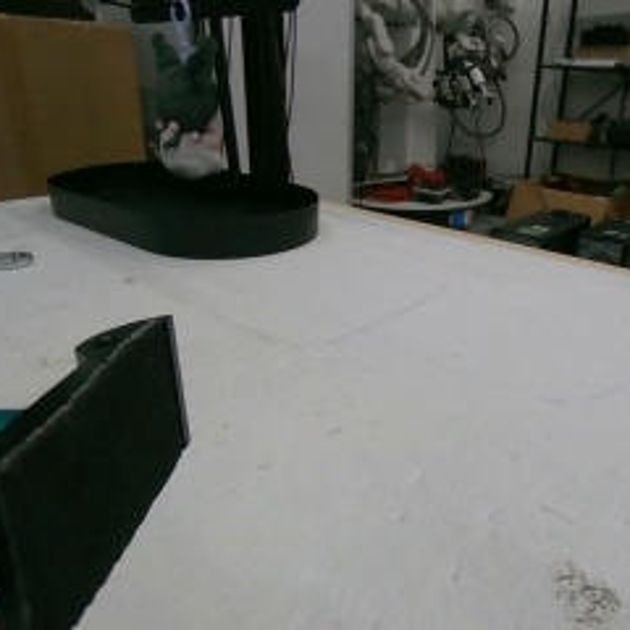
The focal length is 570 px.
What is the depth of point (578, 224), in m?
1.726
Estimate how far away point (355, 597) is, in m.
0.157
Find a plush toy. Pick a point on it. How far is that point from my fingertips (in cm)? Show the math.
Where the fingertips would meet: at (438, 347), depth ≈ 11.2 cm
Plush toy: at (187, 90), depth ≈ 51.1 cm
Forward = object depth − fingertip depth = 51.1 − 11.2 = 39.9 cm
Right of the fingertips ≈ -19.4 cm
Down from the fingertips ≈ -20.8 cm
Straight-line distance = √(forward² + right² + down²) = √(39.9² + (-19.4)² + (-20.8)²) = 49.0 cm
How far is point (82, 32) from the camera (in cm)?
167.7
